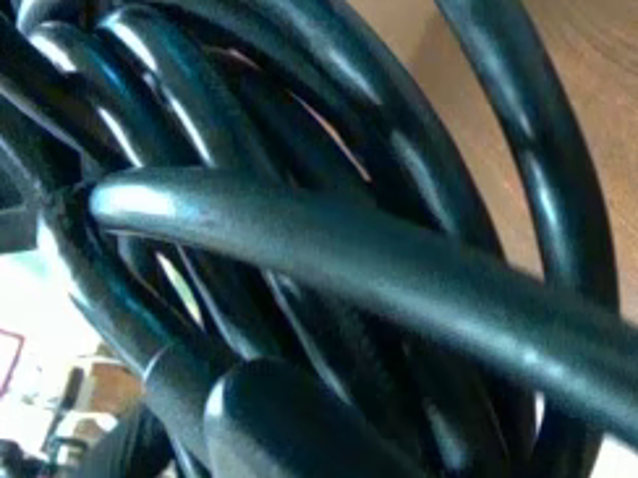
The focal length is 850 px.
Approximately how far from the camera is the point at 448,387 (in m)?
0.084

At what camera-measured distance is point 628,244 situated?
418mm

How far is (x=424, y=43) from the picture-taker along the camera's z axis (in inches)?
33.89

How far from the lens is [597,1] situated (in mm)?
552

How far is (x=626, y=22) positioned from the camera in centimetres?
50.7
